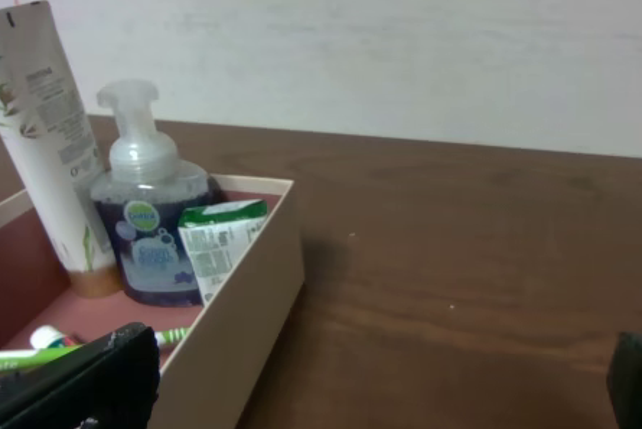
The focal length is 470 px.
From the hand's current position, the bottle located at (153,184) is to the left.
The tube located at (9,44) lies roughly 0.31 m from the fingertips.
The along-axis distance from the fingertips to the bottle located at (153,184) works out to 0.21 m.
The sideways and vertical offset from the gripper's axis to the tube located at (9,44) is 0.22 m to the left and 0.04 m up.
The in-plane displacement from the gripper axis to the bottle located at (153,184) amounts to 0.15 m to the left and 0.05 m down.
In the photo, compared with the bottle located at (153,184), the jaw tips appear lower.
